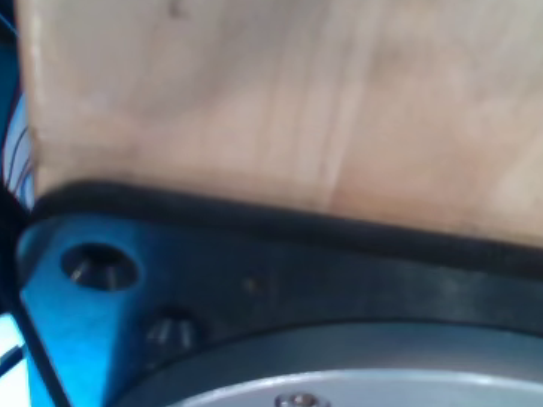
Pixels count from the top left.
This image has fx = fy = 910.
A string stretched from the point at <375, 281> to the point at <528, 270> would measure 0.9 in.
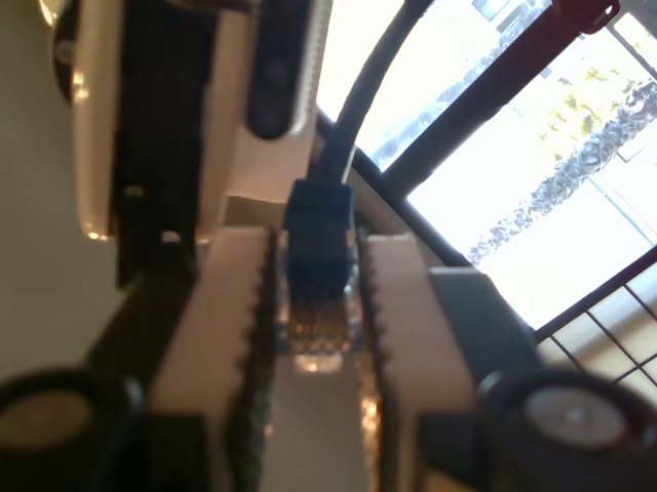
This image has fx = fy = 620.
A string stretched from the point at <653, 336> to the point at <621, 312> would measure 5.4 in.
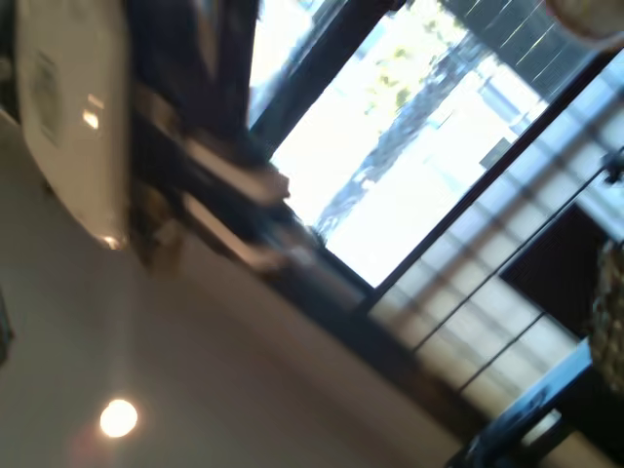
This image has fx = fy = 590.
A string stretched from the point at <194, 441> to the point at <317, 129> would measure 61.1 in.
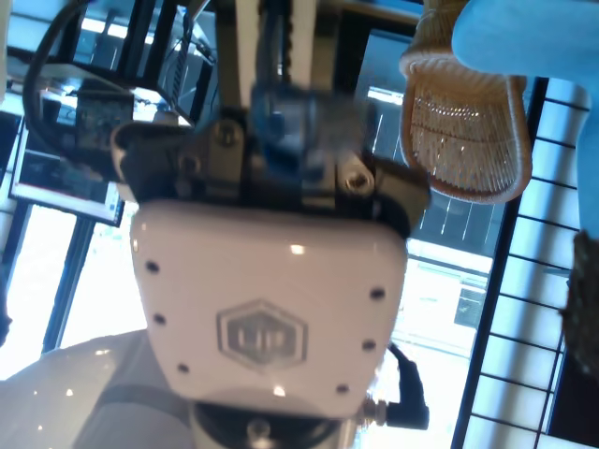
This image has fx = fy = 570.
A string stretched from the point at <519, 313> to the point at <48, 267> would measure 81.3 in.
